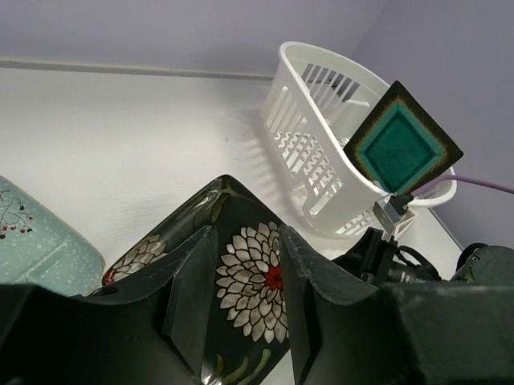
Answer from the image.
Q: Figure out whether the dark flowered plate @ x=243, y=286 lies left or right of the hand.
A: left
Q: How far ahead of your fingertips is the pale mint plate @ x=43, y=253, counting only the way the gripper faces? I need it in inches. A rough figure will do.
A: 4
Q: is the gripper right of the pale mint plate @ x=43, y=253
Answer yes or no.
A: yes
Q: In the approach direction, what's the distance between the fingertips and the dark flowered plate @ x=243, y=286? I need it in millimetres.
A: 55
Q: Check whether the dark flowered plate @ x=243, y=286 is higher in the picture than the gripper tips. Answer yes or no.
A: no
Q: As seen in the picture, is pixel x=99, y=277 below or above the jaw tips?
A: below
